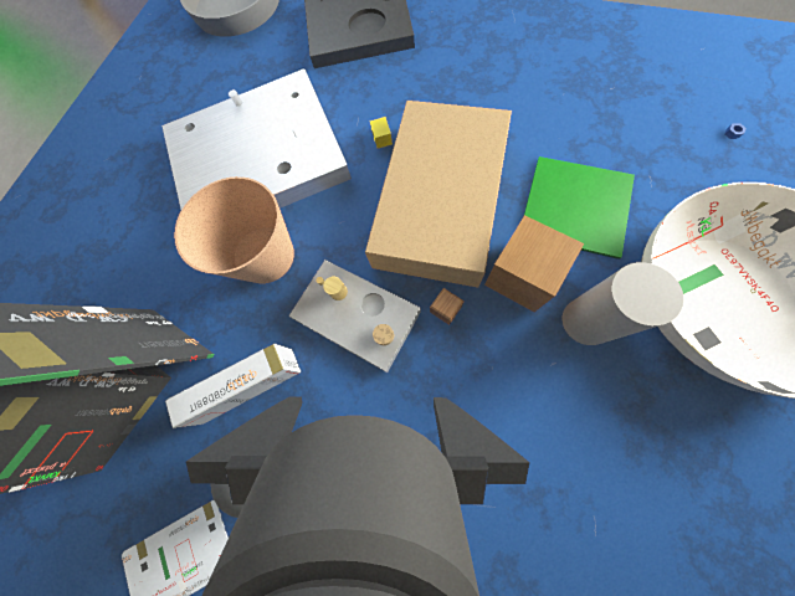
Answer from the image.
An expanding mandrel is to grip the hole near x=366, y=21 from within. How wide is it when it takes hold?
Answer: About 1.8 inches.
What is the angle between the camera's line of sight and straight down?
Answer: About 18 deg.
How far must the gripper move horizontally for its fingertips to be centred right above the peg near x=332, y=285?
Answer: About 4.3 inches.
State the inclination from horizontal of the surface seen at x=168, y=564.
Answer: About 0 deg.
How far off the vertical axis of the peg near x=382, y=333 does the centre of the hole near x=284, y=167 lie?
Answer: About 8.2 inches.
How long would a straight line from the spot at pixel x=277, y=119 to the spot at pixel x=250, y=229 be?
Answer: About 5.1 inches.
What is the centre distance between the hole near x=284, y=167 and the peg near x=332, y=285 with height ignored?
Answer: About 5.9 inches.
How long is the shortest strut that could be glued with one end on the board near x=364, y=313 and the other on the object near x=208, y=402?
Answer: About 1.0 inches.
